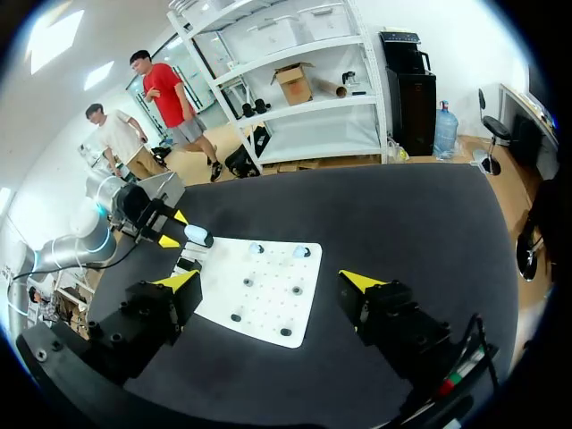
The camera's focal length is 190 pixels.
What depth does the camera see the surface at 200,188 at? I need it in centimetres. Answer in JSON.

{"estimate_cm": 55.2}

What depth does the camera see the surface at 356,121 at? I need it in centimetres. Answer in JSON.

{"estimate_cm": 155.2}

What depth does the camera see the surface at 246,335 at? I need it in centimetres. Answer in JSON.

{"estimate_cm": 22.7}

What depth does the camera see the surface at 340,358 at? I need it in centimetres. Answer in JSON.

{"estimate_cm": 16.6}

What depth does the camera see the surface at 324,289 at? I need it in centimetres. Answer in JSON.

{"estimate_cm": 23.8}

